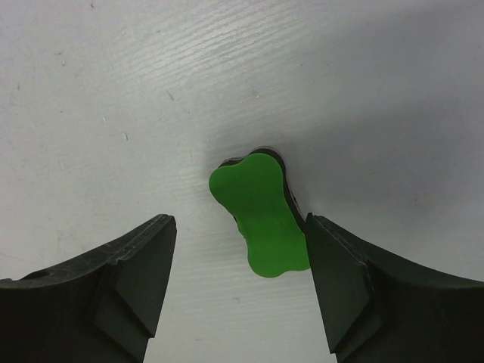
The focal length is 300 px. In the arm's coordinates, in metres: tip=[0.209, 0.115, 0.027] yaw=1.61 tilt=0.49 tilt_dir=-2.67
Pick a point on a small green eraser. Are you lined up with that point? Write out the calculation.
Small green eraser: at (261, 215)
Spot straight below the gripper: (237, 211)
Offset right in the picture ≈ 0.012 m
Offset up in the picture ≈ 0.000 m
Picture right, in the arm's axes = (cos(yaw), sin(yaw)) = (cos(1.61), sin(1.61)) = (-0.039, 0.999)
Picture up, in the arm's axes = (-sin(yaw), cos(yaw)) = (-0.999, -0.039)
Move = offset right × picture right + offset up × picture up = 0.012 × (-0.039, 0.999) + 0.000 × (-0.999, -0.039) = (0.000, 0.012) m
New position = tip + move = (0.209, 0.115) + (0.000, 0.012) = (0.209, 0.127) m
Distance to move = √(0.000² + 0.012²) = 0.012 m
Lined up (within 0.02 m)? 0.012 < 0.02, so yes
